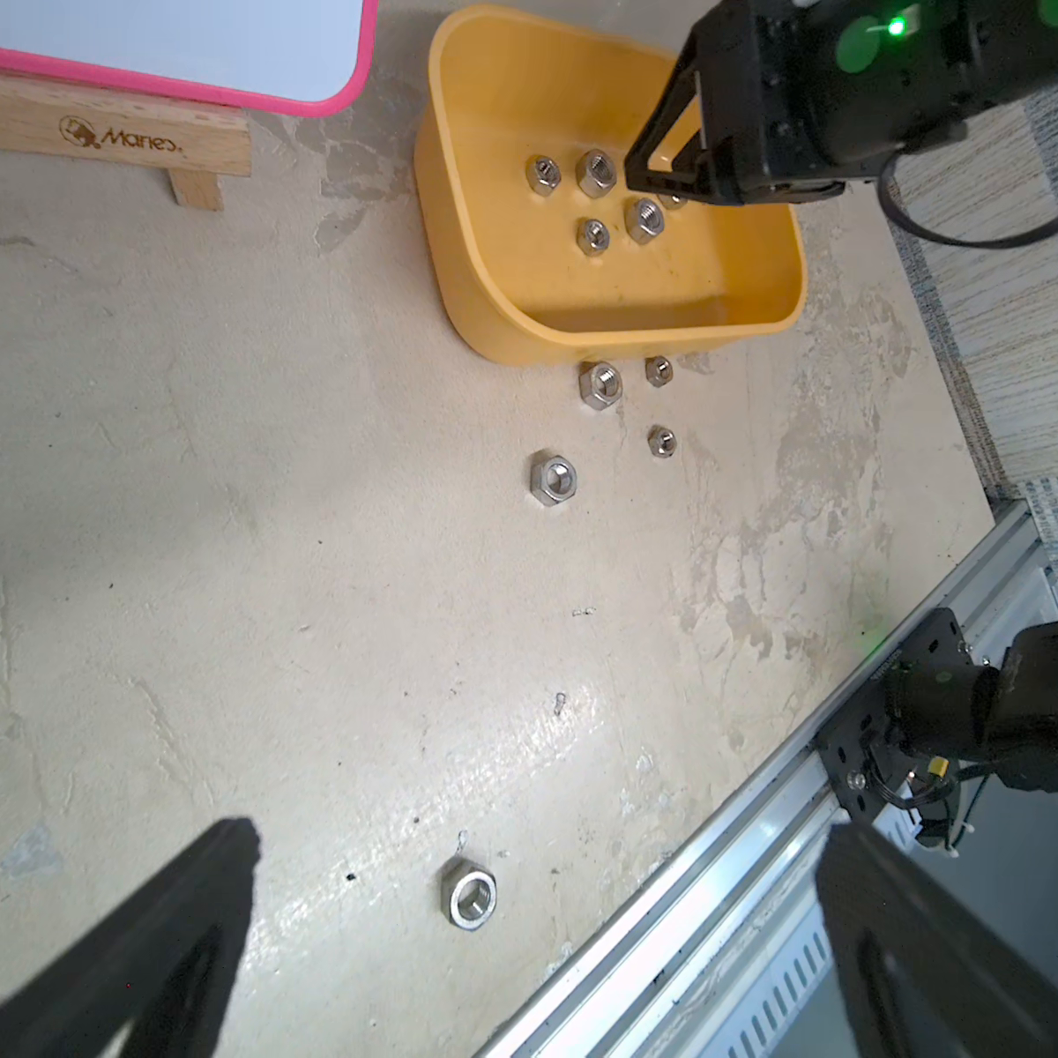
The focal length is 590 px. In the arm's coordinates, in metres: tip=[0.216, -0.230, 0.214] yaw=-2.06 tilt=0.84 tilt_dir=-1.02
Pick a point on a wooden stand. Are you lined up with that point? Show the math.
Wooden stand: at (154, 137)
Going straight down, the gripper lands at: (327, 729)
Offset right in the picture ≈ -0.087 m
Offset up in the picture ≈ 0.203 m
Picture right, in the arm's axes = (cos(yaw), sin(yaw)) = (cos(-2.06), sin(-2.06)) = (-0.470, -0.883)
Picture up, in the arm's axes = (-sin(yaw), cos(yaw)) = (0.883, -0.470)
Move = offset right * picture right + offset up * picture up = -0.087 * (-0.470, -0.883) + 0.203 * (0.883, -0.470) = (0.220, -0.019) m
Target = tip + move = (0.216, -0.230) + (0.220, -0.019) = (0.436, -0.249) m
Distance to move = sqrt(0.220^2 + (-0.019)^2) = 0.221 m
Lined up (within 0.02 m)? 0.221 >= 0.02, so no
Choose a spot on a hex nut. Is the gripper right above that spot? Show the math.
Hex nut: at (554, 479)
Going straight down, the gripper lands at: (327, 729)
Offset right in the picture ≈ 0.112 m
Offset up in the picture ≈ 0.123 m
Picture right, in the arm's axes = (cos(yaw), sin(yaw)) = (cos(-2.06), sin(-2.06)) = (-0.470, -0.883)
Picture up, in the arm's axes = (-sin(yaw), cos(yaw)) = (0.883, -0.470)
Move = offset right * picture right + offset up * picture up = 0.112 * (-0.470, -0.883) + 0.123 * (0.883, -0.470) = (0.056, -0.157) m
Target = tip + move = (0.216, -0.230) + (0.056, -0.157) = (0.272, -0.387) m
Distance to move = sqrt(0.056^2 + (-0.157)^2) = 0.167 m
Lined up (within 0.02 m)? 0.167 >= 0.02, so no
